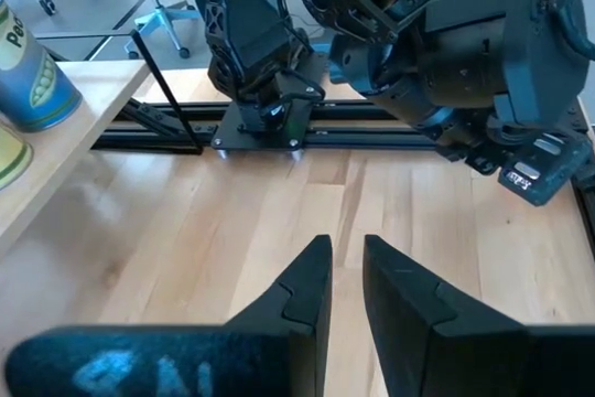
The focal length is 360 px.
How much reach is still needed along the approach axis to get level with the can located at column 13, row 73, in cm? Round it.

Approx. 22 cm.

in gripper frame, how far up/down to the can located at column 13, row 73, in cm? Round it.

The gripper should go 5 cm up.

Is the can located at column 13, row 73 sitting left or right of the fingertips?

Left, as far as I can tell.

